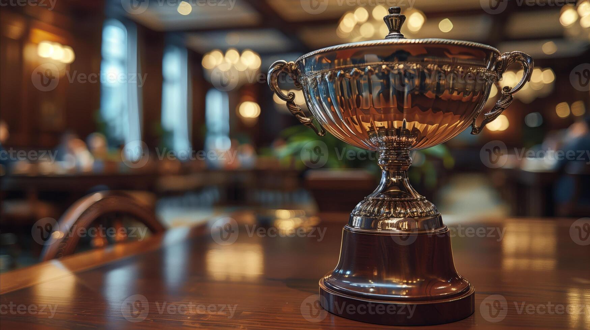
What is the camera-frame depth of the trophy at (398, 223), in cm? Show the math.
Edge pixels: (396, 5), (396, 326)
True size across the line of sight ≈ 34.7 cm
Size in the image = 326 − 5 = 321 px
Focal length ≈ 440 px
Depth = focal length × true size ÷ size in the image = 440 × 34.7 ÷ 321 = 47.6 cm
